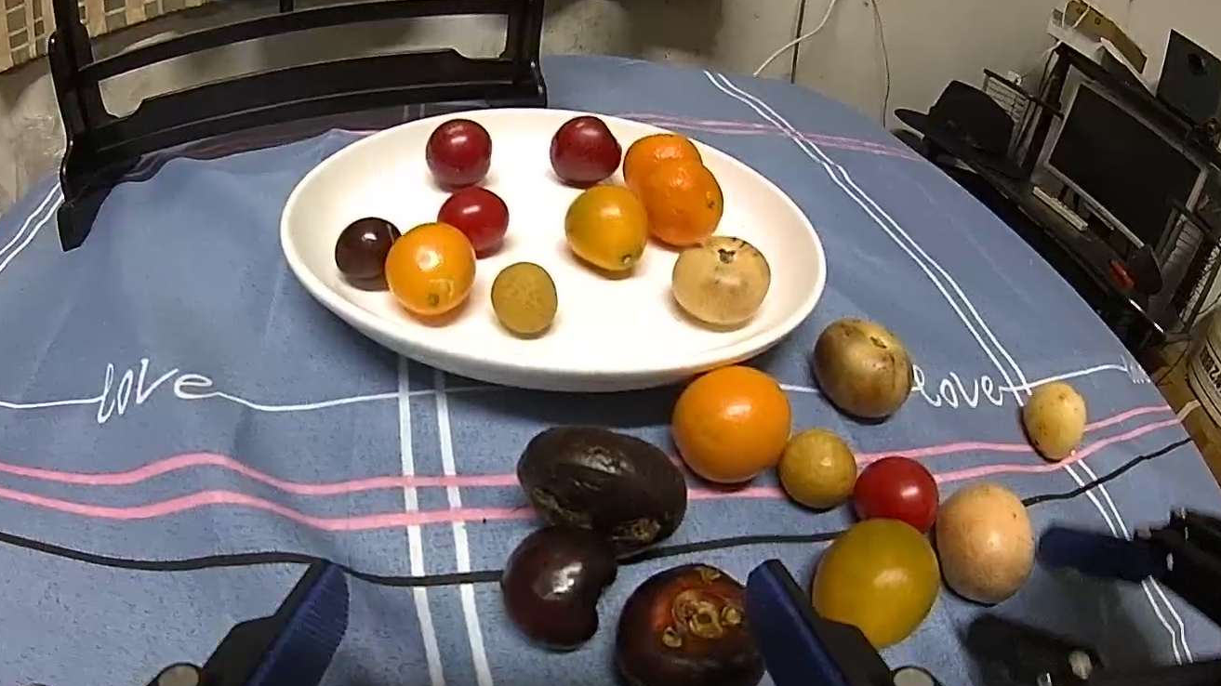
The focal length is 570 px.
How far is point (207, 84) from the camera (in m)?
0.31
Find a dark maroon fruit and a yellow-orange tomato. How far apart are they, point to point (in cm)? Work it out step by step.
Dark maroon fruit: at (556, 573), depth ≈ 13.9 cm
Yellow-orange tomato: at (432, 262), depth ≈ 20.4 cm
Difference across the image ≈ 10.5 cm
Depth difference = 20.4 - 13.9 = 6.5 cm
Total distance = √(difference across the image² + depth difference²) = √(10.5² + 6.5²) = 12.3 cm
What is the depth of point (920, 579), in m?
0.13
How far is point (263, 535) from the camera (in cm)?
14.9
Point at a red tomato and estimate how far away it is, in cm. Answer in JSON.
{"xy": [897, 488], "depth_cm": 16.2}
